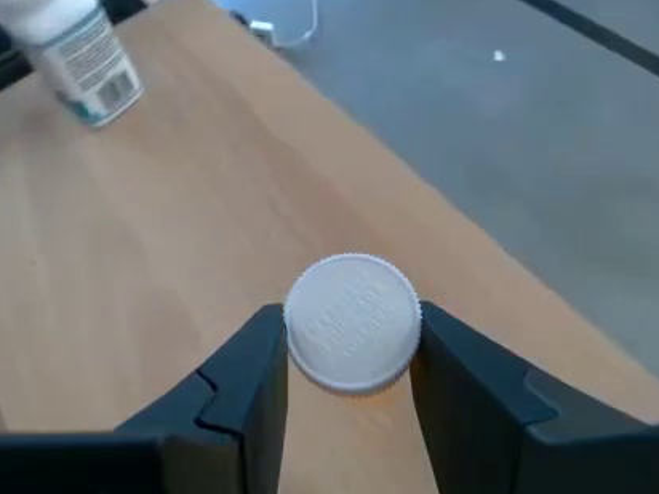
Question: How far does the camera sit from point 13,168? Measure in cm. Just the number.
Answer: 25.3

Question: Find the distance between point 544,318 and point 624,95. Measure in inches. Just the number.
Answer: 62.5

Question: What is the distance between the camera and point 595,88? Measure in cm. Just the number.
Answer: 153.0

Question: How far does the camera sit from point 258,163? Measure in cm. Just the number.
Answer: 24.4

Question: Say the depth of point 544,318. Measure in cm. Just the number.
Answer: 20.1

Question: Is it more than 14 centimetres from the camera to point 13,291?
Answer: yep

